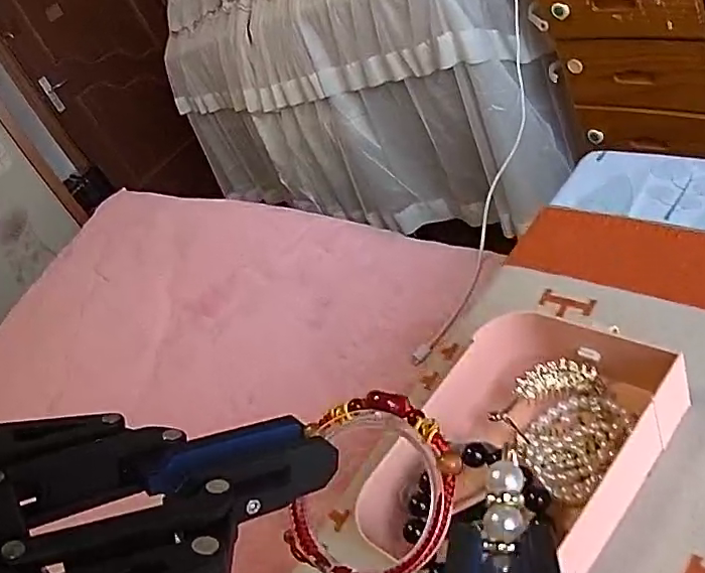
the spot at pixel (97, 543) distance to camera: 0.14 metres
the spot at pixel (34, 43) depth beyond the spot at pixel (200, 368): 1.78 metres
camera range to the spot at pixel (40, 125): 2.76 metres
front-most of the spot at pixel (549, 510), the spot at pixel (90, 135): The spot at pixel (549, 510)
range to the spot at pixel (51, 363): 1.25 metres
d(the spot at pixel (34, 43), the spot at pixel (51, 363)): 2.22 metres
